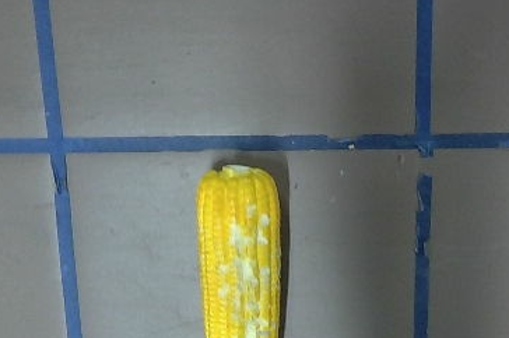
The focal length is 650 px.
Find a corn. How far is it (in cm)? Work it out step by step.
Pixel: (238, 206)
Endpoints: (203, 302), (279, 299)
Apparent span = sqrt((279 - 203)^2 + (302 - 299)^2) = 76 px
Actual span: about 4.7 cm
Depth = focal length * actual span / apparent span = 650 * 4.7 / 76 = 40.2 cm
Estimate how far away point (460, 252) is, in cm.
44.0
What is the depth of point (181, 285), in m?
0.445
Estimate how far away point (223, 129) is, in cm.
42.0
